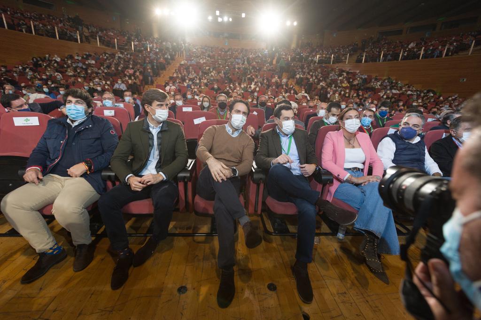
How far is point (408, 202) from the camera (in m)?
0.566
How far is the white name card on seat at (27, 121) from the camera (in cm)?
190.5
